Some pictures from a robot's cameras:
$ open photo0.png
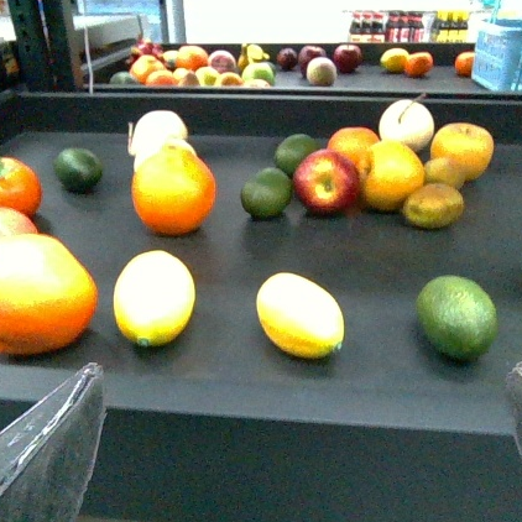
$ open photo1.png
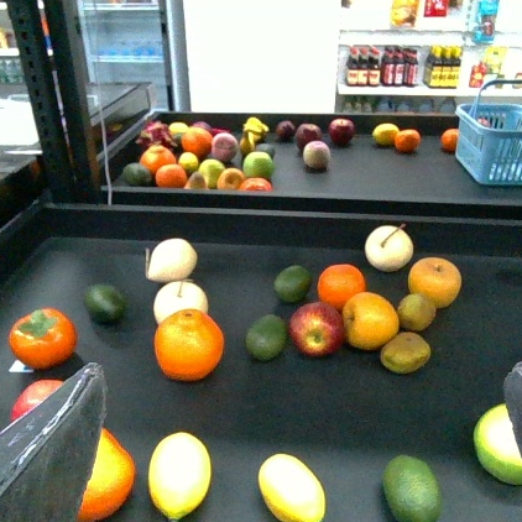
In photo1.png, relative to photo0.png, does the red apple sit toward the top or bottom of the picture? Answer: bottom
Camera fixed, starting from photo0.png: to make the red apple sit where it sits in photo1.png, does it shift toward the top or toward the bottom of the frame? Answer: toward the bottom
